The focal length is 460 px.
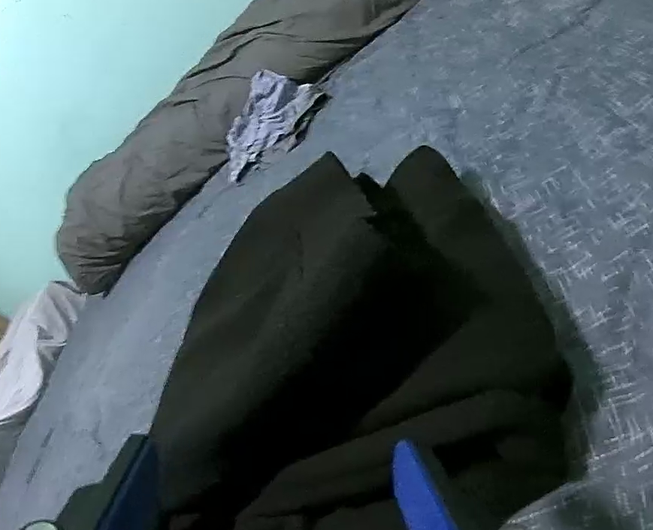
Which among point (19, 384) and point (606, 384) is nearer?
point (606, 384)

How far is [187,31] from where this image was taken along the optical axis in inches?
39.53

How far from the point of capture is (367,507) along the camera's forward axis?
0.554 feet

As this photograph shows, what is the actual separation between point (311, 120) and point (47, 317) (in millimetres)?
1116

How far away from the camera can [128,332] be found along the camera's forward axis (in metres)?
0.73

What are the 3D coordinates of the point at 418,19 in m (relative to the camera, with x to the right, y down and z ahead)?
(0.149, -0.381, 0.632)

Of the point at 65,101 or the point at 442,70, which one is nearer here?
the point at 442,70

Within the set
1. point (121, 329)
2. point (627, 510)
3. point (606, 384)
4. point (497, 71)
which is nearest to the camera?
point (627, 510)

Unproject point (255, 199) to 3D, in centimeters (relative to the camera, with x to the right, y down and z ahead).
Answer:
(-9.7, -9.3, 63.4)

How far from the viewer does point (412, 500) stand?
9.9 centimetres

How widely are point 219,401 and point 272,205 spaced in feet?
0.43

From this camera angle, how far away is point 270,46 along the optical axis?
779 millimetres

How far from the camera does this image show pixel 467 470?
0.15 m

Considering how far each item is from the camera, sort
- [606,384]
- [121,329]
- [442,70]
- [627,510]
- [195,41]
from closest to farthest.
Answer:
[627,510], [606,384], [442,70], [121,329], [195,41]

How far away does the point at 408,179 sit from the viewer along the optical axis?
0.934 ft

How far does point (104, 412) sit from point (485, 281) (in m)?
0.57

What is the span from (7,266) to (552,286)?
76.04 inches

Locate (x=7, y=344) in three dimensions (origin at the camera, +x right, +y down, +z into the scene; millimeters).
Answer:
(-1176, 263, 1389)

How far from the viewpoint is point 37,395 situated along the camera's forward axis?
3.460 feet

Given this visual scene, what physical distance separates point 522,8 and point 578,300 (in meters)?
0.38

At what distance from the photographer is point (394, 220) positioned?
0.794 feet

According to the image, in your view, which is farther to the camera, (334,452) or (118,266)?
(118,266)

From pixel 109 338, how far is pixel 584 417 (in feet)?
2.79
